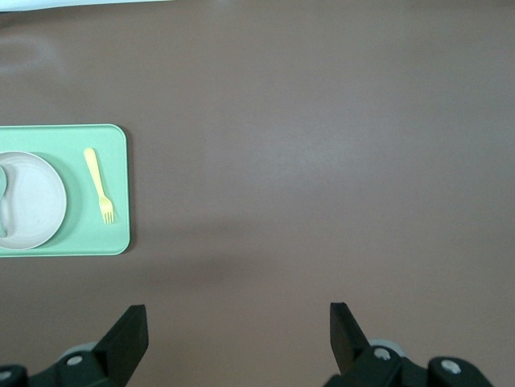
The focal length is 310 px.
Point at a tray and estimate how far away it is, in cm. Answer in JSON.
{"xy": [83, 234], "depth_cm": 63.7}
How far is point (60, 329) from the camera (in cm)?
64.7
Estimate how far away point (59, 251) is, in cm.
63.7
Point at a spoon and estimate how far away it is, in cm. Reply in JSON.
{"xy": [2, 172], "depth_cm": 61.3}
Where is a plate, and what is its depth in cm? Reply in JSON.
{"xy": [33, 205], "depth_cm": 63.2}
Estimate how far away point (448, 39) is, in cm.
62.5
